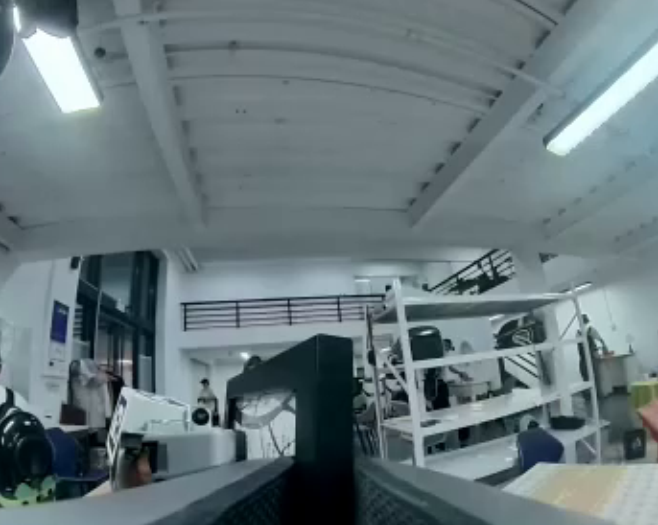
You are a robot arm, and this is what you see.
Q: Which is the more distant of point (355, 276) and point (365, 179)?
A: Point (355, 276).
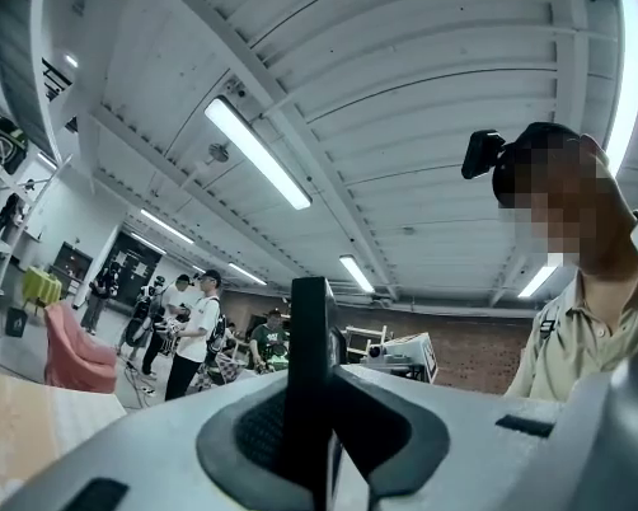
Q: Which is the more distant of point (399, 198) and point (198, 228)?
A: Point (198, 228).
